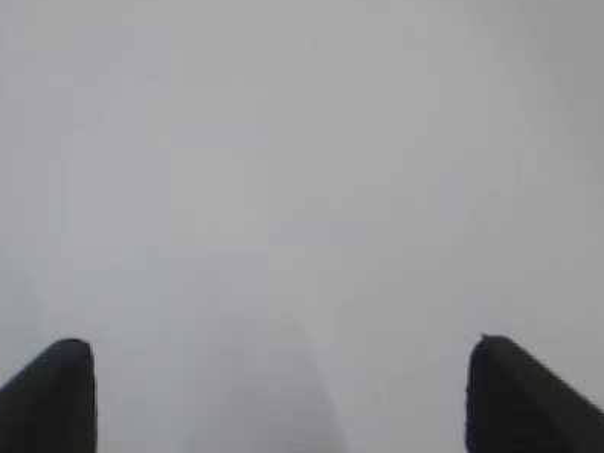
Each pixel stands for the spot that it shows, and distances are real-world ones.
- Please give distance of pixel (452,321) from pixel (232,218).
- 6.5 cm.
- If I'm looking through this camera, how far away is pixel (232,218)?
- 20.7 cm.
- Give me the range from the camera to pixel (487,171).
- 23.3 cm.
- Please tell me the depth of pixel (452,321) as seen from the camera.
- 19.9 cm.
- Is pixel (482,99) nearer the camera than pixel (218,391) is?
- No.
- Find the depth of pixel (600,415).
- 9.4 cm.
